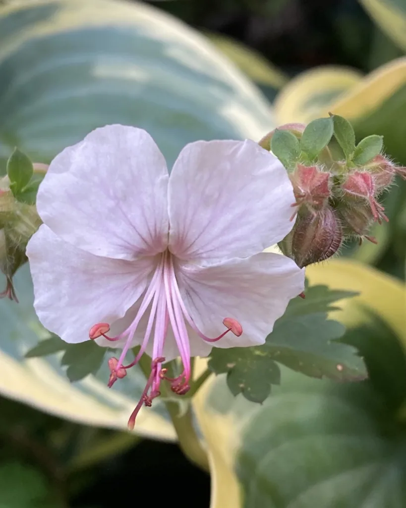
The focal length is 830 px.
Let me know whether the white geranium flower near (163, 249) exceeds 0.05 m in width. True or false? false
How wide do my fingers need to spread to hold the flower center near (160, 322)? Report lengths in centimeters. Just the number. 1.4
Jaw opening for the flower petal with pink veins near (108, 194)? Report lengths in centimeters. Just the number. 1.2
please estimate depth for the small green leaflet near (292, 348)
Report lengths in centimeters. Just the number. 9.6
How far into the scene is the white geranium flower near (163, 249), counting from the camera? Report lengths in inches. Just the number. 3.3
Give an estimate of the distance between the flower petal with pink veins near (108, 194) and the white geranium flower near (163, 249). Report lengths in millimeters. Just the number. 10
